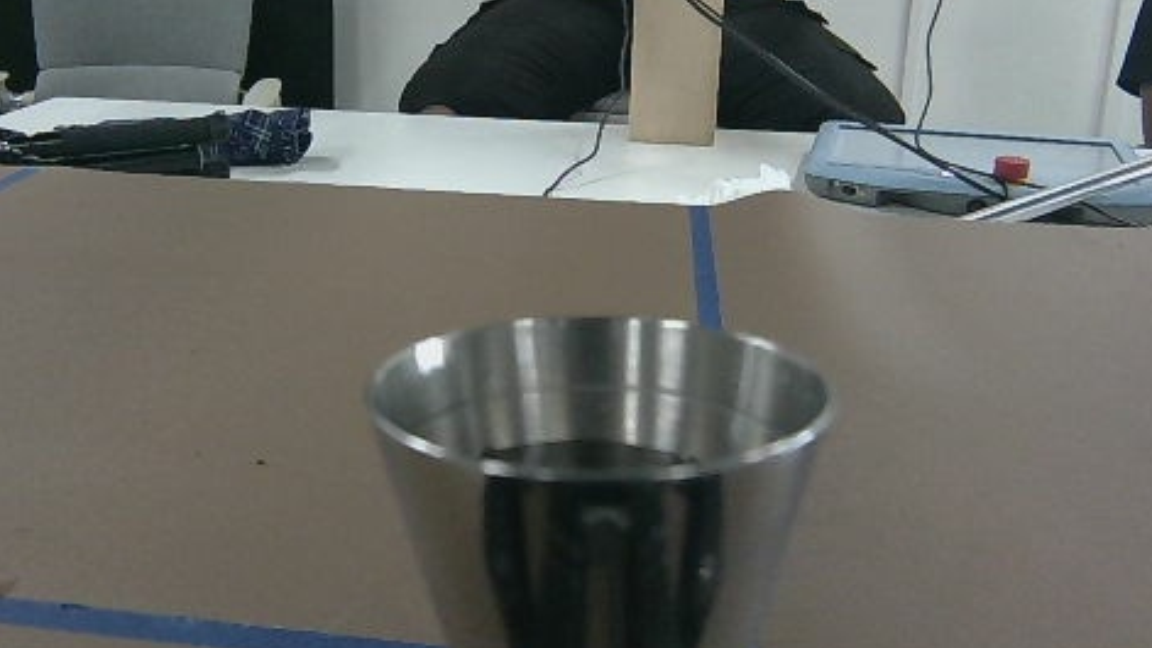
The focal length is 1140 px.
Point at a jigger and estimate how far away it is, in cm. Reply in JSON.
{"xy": [664, 509], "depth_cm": 17.1}
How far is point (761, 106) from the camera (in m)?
1.462
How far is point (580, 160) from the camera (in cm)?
117.4
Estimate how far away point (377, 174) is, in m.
1.095
